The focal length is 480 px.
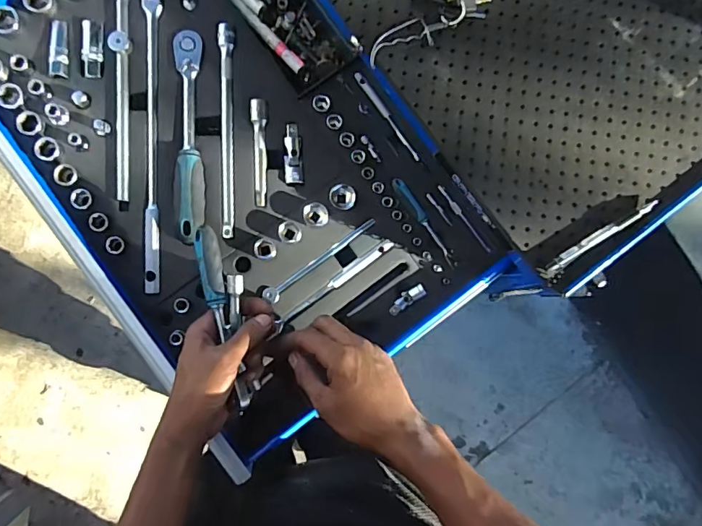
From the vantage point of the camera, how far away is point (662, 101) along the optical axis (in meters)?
0.545

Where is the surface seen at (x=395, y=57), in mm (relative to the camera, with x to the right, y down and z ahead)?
(45, -213, 503)

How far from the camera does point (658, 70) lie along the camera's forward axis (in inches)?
21.48

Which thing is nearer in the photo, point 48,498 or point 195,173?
point 195,173

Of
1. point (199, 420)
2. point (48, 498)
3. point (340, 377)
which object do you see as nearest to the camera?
point (199, 420)

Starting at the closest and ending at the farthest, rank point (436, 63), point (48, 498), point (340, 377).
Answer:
point (436, 63) < point (340, 377) < point (48, 498)

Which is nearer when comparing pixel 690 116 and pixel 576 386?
pixel 690 116

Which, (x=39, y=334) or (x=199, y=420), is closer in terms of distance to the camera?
(x=199, y=420)

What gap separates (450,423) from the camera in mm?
1471

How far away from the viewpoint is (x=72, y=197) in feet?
1.680

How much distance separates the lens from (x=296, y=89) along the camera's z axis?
56.6 centimetres

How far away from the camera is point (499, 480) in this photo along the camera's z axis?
1494 mm

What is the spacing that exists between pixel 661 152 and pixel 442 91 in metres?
0.245

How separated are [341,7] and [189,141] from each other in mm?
221

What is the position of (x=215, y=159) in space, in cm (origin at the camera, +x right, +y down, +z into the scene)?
(-15.9, -12.1, 55.1)

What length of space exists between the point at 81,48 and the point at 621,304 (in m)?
1.526

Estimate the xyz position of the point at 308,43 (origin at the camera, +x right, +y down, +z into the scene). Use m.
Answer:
(-0.054, -0.271, 0.591)

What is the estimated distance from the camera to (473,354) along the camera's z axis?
1493mm

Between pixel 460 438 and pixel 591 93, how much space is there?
1.184 meters

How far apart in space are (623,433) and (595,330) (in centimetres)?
31.0

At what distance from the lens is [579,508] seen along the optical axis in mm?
1499

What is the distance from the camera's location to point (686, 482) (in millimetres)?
1465

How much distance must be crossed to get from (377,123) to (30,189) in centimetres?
39.1
